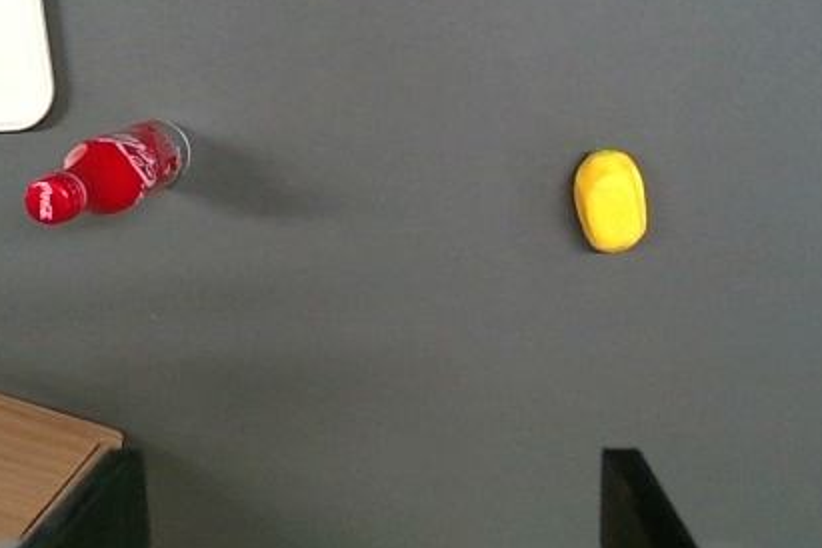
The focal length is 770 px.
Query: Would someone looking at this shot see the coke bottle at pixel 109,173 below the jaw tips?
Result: No
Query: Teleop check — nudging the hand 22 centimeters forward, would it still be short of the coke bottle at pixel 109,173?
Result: Yes
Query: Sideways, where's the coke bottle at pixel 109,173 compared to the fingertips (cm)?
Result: 18.4 centimeters left
